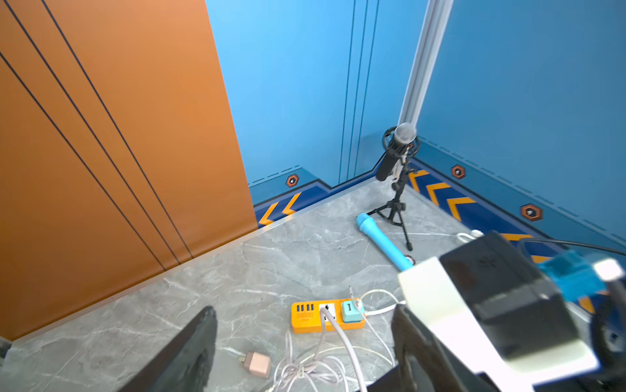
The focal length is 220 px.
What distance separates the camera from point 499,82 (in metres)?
0.54

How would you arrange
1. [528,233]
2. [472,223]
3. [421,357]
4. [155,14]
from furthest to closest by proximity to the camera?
[472,223], [528,233], [155,14], [421,357]

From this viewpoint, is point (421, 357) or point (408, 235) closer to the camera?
point (421, 357)

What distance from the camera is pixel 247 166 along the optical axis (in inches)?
22.63

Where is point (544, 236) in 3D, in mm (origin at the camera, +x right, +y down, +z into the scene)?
(610, 107, 560)

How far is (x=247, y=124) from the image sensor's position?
0.52 metres

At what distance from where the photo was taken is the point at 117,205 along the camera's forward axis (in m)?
0.46

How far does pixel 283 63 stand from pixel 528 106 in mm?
571

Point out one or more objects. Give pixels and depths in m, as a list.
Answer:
- pink adapter (259,364): 0.406 m
- table (237,278): 0.575 m
- orange power strip (305,322): 0.465 m

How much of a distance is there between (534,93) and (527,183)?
20.2 cm

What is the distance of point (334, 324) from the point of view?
419mm

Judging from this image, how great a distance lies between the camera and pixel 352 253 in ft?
2.04

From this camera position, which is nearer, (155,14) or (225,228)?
(155,14)

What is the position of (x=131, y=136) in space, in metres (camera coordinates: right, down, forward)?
(-0.326, -0.097, 0.408)

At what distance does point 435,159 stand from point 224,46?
710 millimetres

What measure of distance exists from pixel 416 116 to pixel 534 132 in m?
0.31

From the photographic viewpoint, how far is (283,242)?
0.66 meters

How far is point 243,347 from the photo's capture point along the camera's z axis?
46.1 centimetres
